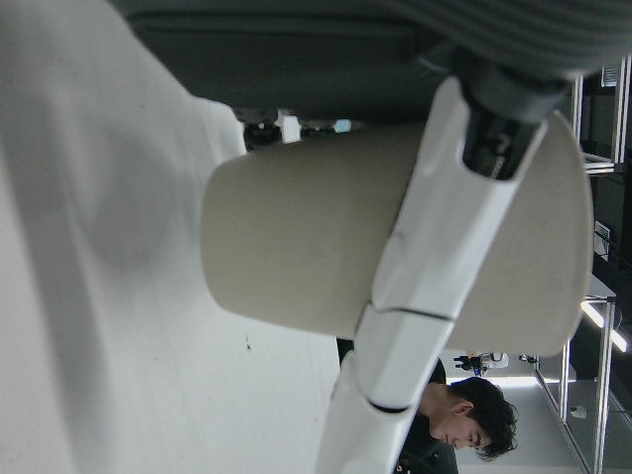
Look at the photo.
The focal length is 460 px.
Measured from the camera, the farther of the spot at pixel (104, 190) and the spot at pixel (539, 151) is the spot at pixel (104, 190).
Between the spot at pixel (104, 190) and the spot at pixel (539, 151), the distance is 136 mm.
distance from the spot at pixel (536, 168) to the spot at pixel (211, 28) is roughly 71 mm
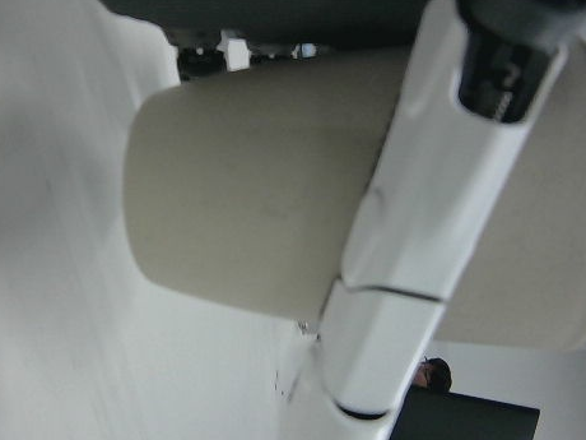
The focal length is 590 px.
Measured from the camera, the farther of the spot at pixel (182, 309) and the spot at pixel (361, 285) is the spot at pixel (182, 309).
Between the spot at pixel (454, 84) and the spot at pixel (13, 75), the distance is 147 mm.
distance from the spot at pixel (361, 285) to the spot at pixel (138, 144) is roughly 61 mm
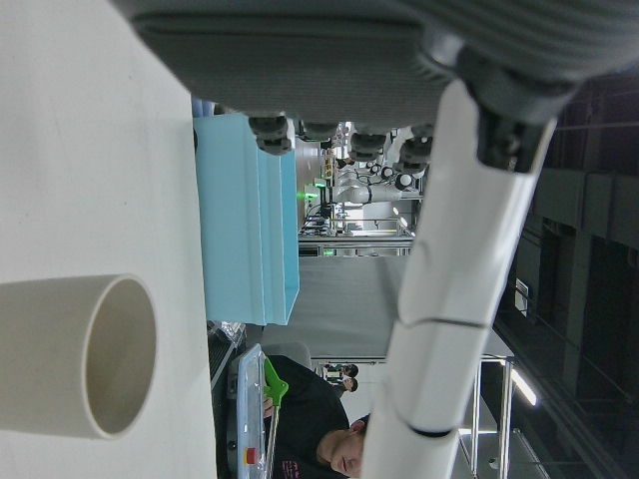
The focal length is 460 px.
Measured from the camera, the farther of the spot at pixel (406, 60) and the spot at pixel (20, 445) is the spot at pixel (20, 445).
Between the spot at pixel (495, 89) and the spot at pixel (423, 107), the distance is 22 mm.
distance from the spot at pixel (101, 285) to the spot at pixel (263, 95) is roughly 170 mm
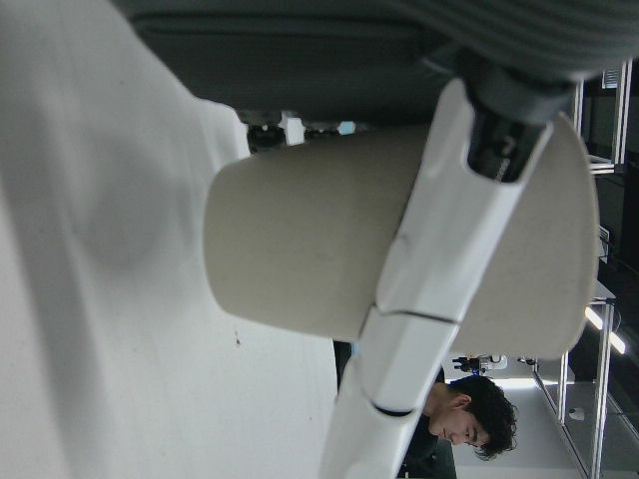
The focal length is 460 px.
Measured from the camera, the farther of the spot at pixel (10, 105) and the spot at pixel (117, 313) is the spot at pixel (117, 313).
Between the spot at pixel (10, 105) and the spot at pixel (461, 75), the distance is 119 mm.
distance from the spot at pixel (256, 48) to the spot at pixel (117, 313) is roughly 123 mm
